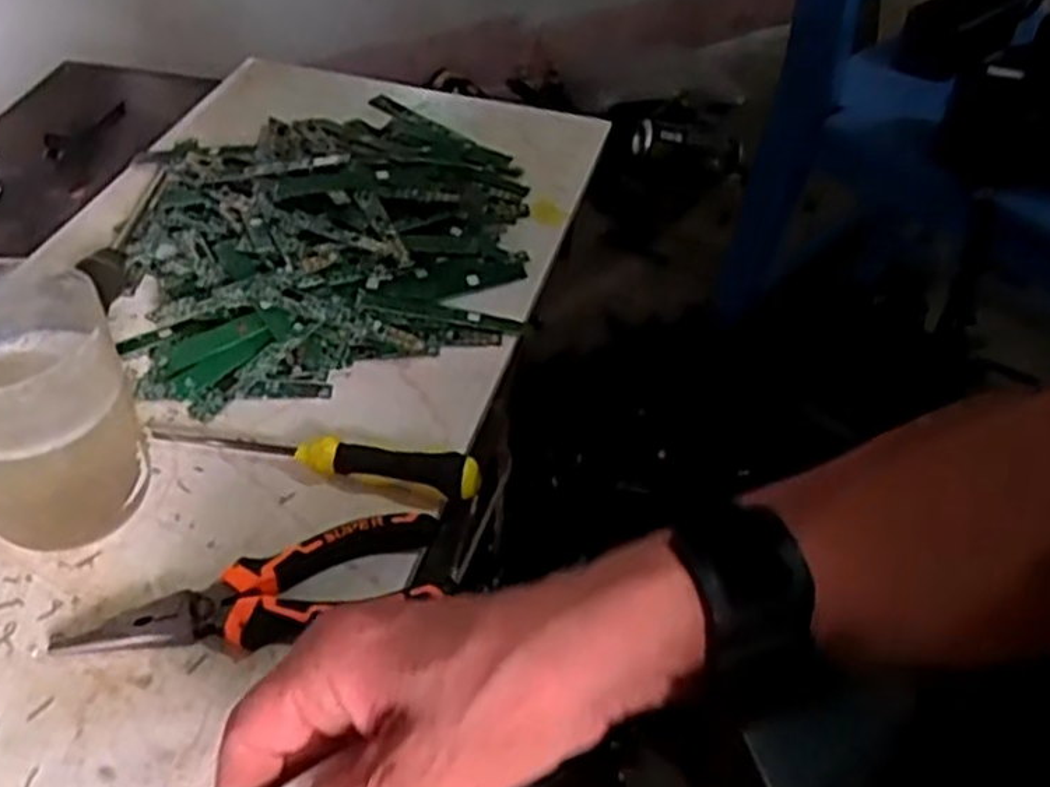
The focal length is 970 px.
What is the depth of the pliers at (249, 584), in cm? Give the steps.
Opposite edges: (53, 652), (439, 522)
True size parallel to the image plane: about 17.2 cm
Size in pixels = sqrt((439 - 53)^2 + (652 - 522)^2) = 407 px
Depth = focal length * true size / size in pixels = 970 * 17.2 / 407 = 41.0 cm
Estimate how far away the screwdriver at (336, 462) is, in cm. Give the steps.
Opposite edges: (150, 435), (482, 478)
True size parallel to the image plane: about 16.2 cm
Size in pixels = sqrt((482 - 150)^2 + (478 - 435)^2) = 335 px
Depth = focal length * true size / size in pixels = 970 * 16.2 / 335 = 46.9 cm
